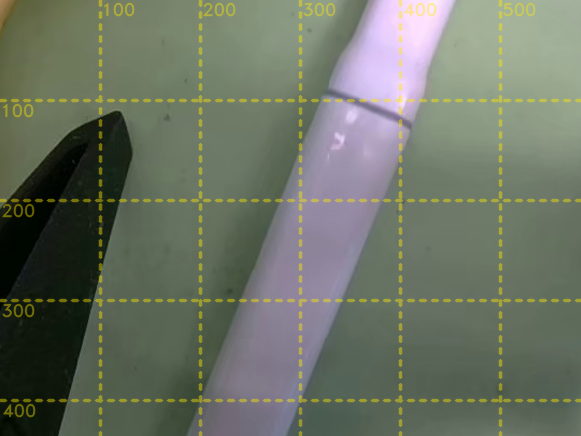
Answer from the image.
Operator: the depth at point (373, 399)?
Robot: ~0.127 m
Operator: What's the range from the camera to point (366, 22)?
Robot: ~0.117 m
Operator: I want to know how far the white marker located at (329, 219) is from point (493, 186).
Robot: ~0.031 m
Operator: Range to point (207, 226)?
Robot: ~0.126 m
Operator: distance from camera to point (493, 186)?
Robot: ~0.124 m
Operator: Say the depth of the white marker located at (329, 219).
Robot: ~0.119 m
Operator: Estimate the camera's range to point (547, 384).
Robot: ~0.126 m
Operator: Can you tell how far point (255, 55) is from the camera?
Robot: ~0.124 m
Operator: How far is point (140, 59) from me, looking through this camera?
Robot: ~0.124 m
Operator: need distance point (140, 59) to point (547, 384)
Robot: ~0.094 m
